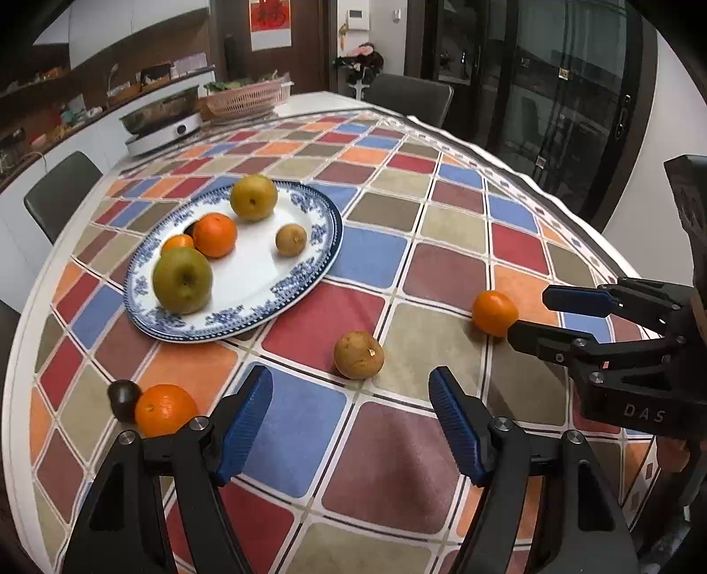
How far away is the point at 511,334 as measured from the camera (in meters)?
0.13

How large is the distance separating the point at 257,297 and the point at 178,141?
694mm

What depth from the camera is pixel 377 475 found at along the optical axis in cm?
12.2

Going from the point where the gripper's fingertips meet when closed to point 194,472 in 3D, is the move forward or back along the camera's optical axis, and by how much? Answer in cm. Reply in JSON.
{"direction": "back", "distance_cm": 7.7}

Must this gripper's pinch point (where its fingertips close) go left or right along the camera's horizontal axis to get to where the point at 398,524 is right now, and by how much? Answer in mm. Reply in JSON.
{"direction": "right", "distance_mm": 25}

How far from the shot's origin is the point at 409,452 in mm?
129

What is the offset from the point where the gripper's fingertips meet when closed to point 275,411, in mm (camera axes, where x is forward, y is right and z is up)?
(14, -43, -30)

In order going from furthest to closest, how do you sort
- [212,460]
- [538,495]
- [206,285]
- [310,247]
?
1. [310,247]
2. [206,285]
3. [538,495]
4. [212,460]

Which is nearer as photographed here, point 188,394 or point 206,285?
point 188,394

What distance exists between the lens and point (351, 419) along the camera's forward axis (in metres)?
0.14

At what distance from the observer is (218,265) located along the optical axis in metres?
0.21

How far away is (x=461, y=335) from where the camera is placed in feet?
0.58

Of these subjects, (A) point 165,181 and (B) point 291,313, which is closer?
(B) point 291,313

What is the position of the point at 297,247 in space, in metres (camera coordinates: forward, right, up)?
(0.208, -0.042, 0.042)

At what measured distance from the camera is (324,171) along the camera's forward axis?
0.34m

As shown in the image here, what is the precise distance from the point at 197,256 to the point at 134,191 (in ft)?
1.27

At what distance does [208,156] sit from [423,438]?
0.55 metres

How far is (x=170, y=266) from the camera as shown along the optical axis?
0.15 meters

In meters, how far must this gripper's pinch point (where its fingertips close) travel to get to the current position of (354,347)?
0.02

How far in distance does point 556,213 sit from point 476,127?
137.8 cm

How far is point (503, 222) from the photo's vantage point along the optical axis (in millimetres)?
271

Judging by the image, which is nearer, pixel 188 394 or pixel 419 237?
pixel 188 394

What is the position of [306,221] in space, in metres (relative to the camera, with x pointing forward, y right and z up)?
(0.246, -0.041, 0.074)

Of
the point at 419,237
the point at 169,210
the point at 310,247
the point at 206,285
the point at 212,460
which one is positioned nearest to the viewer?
the point at 212,460

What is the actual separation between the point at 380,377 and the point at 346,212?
176 millimetres

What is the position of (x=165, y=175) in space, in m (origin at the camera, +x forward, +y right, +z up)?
(0.382, -0.347, 0.233)
